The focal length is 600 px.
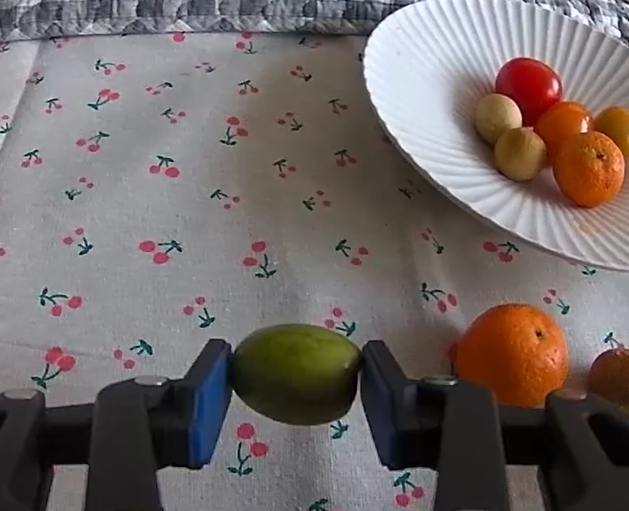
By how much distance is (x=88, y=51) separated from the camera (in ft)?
1.066

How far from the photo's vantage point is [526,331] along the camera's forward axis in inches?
7.96

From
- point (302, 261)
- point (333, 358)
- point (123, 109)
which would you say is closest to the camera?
point (333, 358)

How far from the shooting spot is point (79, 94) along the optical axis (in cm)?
30.6

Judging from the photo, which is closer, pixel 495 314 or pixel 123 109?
pixel 495 314

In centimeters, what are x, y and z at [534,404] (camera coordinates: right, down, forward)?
(7.9, 5.5, 20.1)

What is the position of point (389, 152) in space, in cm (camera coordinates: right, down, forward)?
(3.8, -5.2, 29.9)

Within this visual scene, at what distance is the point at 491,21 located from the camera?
0.344 metres

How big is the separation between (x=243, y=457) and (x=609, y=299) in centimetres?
18.3

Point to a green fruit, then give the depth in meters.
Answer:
(298, 374), 0.136 meters

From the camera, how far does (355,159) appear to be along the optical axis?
293 mm

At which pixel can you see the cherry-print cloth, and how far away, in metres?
(66,197), 0.257 metres

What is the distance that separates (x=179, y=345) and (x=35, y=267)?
0.242 ft

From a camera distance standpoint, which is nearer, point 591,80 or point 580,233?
point 580,233

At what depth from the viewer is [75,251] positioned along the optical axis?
241 millimetres

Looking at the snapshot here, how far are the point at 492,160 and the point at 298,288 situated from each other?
0.419 ft

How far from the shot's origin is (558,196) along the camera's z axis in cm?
28.7

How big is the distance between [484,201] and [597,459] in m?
0.183

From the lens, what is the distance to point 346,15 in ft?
1.149
